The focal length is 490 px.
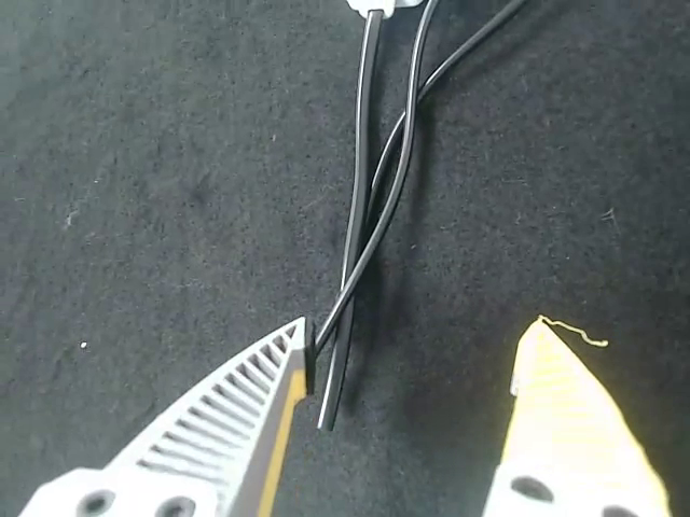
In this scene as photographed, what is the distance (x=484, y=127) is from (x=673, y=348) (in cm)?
8.1

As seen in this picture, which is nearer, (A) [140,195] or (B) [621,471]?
(B) [621,471]

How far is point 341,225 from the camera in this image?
0.534 feet

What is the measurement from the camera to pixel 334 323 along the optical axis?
0.148m

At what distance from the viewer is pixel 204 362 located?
16.7cm

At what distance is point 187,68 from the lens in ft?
0.647

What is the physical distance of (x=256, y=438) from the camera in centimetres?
8.7

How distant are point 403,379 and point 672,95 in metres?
0.113

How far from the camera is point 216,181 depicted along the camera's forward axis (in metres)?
0.181

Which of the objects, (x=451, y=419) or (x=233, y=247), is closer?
(x=451, y=419)

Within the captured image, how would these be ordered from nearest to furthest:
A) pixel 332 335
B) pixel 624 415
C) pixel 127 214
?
pixel 624 415 → pixel 332 335 → pixel 127 214

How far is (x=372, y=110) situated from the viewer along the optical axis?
0.168m

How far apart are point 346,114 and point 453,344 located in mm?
85

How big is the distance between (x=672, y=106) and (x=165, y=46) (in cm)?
18.3

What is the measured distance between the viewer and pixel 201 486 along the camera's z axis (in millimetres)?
75

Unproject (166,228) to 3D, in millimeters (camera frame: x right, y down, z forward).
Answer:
(-62, -9, 183)

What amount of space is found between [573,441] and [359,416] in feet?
0.240

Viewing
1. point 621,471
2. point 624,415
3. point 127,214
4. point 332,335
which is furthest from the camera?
point 127,214

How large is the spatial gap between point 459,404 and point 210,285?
91 mm

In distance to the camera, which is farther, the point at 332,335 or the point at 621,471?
the point at 332,335

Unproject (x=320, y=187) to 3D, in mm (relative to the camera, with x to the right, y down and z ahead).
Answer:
(-4, -22, 168)

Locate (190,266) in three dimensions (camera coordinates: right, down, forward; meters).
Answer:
(-0.051, 0.005, 0.177)

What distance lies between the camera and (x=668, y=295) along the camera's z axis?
0.131 meters
